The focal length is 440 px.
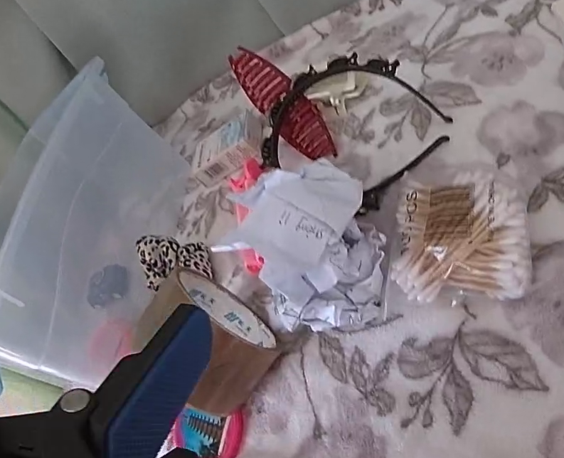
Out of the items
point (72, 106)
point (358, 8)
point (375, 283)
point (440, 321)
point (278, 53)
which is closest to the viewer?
point (440, 321)

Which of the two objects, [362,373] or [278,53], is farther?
[278,53]

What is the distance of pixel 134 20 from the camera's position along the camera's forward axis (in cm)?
44.0

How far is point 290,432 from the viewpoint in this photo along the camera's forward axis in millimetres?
247

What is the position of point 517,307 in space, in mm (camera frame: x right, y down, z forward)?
(114, 42, 192)

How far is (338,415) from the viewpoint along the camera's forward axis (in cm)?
23.2

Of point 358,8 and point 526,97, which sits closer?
point 526,97

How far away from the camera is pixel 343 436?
0.735 feet

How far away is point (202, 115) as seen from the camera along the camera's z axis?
1.748 ft

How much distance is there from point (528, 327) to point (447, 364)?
0.149 ft

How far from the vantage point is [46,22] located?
430 millimetres

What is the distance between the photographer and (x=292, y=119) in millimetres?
345

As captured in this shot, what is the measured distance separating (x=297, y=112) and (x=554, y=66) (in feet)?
0.658

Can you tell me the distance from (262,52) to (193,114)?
129 mm

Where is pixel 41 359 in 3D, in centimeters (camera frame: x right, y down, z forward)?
(-18.8, 10.1, 28.6)

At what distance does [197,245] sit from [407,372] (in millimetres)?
220

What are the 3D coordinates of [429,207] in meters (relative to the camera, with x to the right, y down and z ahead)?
(0.079, -0.011, 0.224)

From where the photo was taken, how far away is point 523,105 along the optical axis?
24.1 centimetres

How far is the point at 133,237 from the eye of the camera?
39.1cm

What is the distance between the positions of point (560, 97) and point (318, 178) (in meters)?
0.163

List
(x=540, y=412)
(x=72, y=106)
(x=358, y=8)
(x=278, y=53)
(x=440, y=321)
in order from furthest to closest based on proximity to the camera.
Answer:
(x=278, y=53) → (x=358, y=8) → (x=72, y=106) → (x=440, y=321) → (x=540, y=412)

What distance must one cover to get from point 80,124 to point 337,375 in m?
0.288

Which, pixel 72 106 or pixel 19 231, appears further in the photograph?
pixel 72 106
